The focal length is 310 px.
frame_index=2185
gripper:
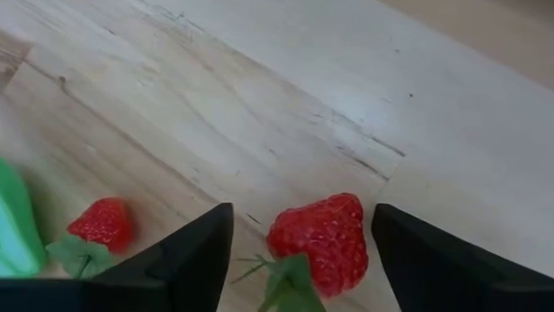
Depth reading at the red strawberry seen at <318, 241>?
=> roughly 8.8cm
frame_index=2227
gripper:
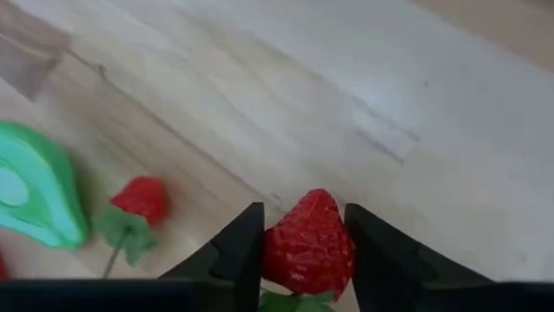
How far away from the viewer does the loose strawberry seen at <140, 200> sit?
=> roughly 12.6cm
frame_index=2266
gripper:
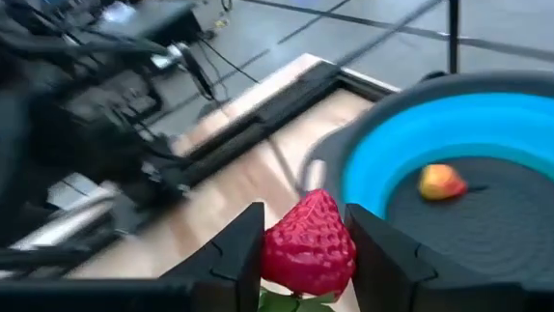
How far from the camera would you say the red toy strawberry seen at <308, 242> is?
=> roughly 8.6cm
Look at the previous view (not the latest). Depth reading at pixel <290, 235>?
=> roughly 8.9cm
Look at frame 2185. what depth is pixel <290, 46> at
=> roughly 12.3cm
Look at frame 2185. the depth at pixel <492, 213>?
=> roughly 10.5cm
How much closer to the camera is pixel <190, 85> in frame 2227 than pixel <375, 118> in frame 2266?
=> 13.1cm
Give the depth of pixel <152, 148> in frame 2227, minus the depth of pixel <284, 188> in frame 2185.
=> 2.6cm
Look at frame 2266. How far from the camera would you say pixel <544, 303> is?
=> roughly 3.6cm
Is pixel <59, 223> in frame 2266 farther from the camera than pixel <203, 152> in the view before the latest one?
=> yes
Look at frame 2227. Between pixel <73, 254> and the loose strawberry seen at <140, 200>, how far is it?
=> roughly 5.6cm
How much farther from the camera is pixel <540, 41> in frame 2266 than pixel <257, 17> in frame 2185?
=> 157.8cm
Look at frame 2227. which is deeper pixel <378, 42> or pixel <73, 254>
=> pixel <73, 254>
